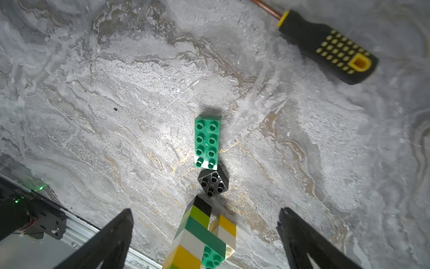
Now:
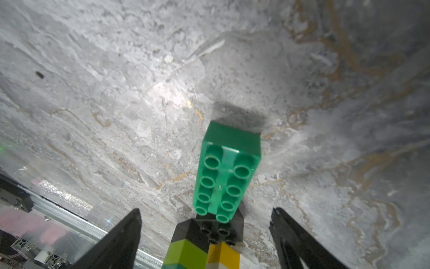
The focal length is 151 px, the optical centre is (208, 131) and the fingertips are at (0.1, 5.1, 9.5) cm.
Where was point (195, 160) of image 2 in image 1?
[194, 141]
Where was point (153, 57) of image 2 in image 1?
[171, 91]
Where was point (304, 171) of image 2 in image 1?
[247, 132]
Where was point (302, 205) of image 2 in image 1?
[255, 156]
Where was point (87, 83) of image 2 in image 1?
[139, 109]
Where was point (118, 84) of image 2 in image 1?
[155, 106]
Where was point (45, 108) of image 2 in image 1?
[111, 128]
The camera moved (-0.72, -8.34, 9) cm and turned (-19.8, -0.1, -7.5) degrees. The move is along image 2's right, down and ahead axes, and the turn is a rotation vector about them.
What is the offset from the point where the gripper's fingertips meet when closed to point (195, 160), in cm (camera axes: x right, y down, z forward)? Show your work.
In image 1: (194, 141)
Lens distortion: small
Corrected for the turn = (194, 141) rotated by (19.8, 0.1, 7.5) degrees = (196, 86)
Disparity in y = 86 - 160 = -74 px
Pixels from centre = 86 - 131 = -45 px
Depth = (focal length * move down - pixels from centre * move ahead) / disparity = (151 * (-8.34) - (-45) * 9) / (-74) = (-1259.34 - (-405)) / (-74) = -854.34 / (-74) = 11.5 cm
Right of the camera = (x - centre x) * depth / focal length = (195 - 208) * 11.5 / 151 = -1.0 cm
Down from the camera = (y - centre y) * depth / focal length = (160 - 131) * 11.5 / 151 = 2.2 cm
Offset = (right, down, depth) - fingertips = (-1.0, 2.2, 11.5) - (0.1, 5.1, 9.5) = (-1.1, -2.9, 2.0) cm
Between the fingers? no
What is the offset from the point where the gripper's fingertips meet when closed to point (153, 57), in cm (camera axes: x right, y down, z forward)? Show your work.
In image 1: (171, 91)
Lens distortion: small, but non-square pixels can throw off triangulation
Estimated depth ≈ 8.2 cm
Right of the camera ≈ -3.0 cm
Down from the camera ≈ -3.8 cm
Offset = (right, down, depth) - fingertips = (-3.0, -3.8, 8.2) - (0.1, 5.1, 9.5) = (-3.1, -8.9, -1.3) cm
Between the fingers? no
